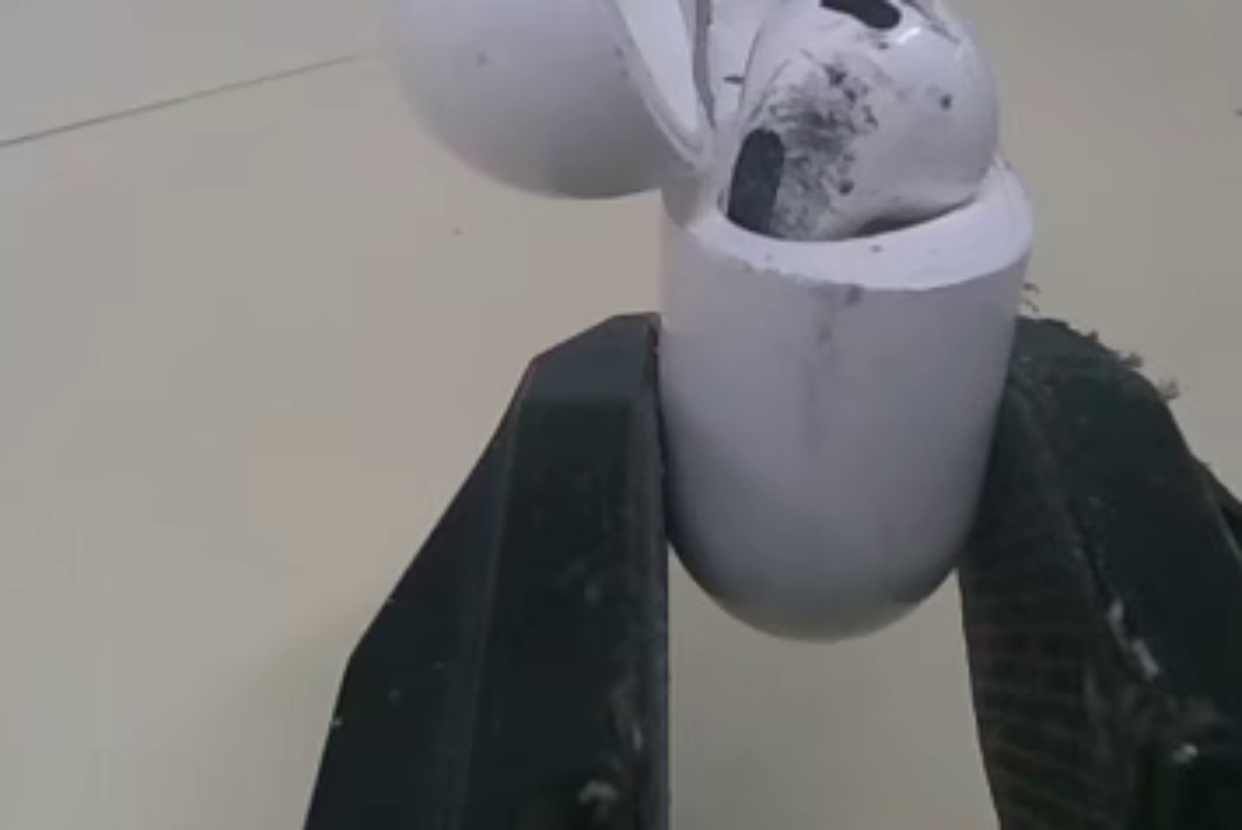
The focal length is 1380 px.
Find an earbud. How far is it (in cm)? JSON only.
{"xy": [872, 96], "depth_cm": 6.9}
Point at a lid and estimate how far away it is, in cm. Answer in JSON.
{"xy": [551, 1], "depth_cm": 6.6}
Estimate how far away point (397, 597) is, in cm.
6.6
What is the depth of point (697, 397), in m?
0.075
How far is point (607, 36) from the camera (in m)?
0.067
